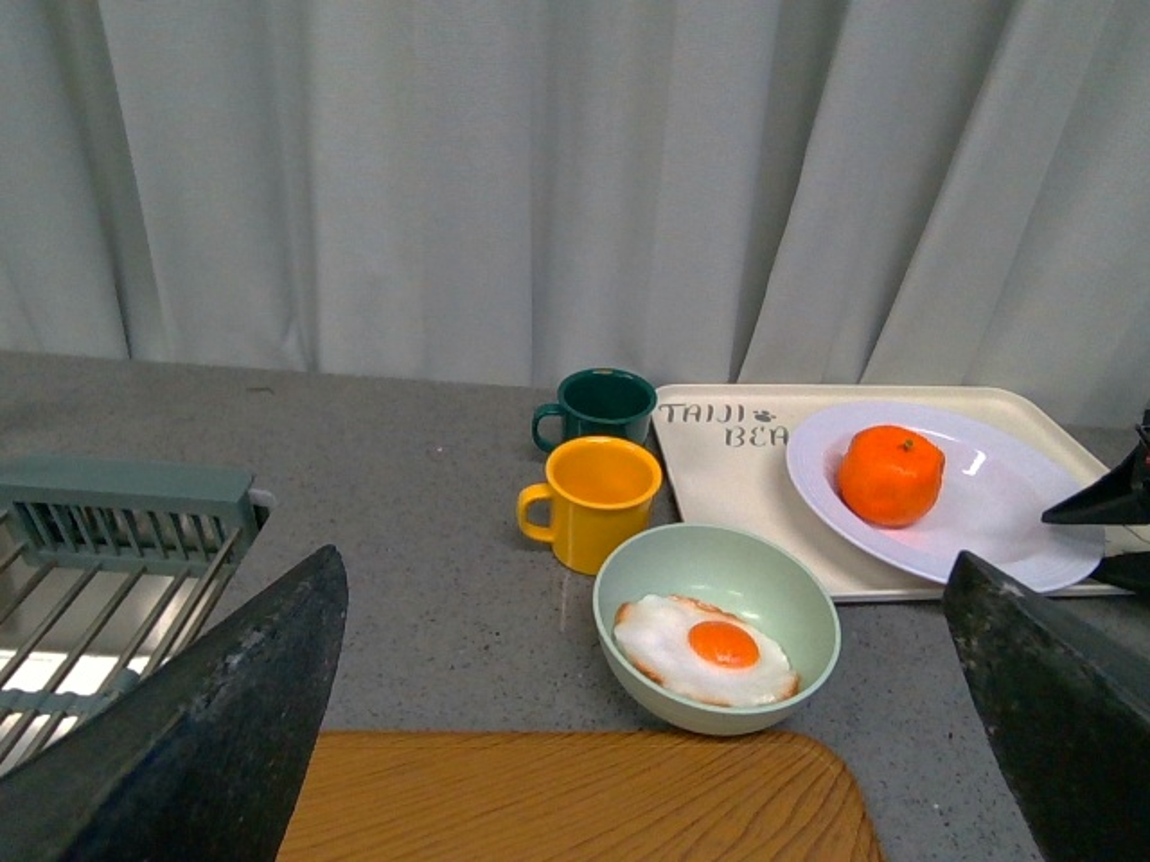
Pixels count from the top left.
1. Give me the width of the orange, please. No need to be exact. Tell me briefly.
Somewhere near 7 centimetres.
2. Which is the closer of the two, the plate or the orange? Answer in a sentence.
The orange is closer.
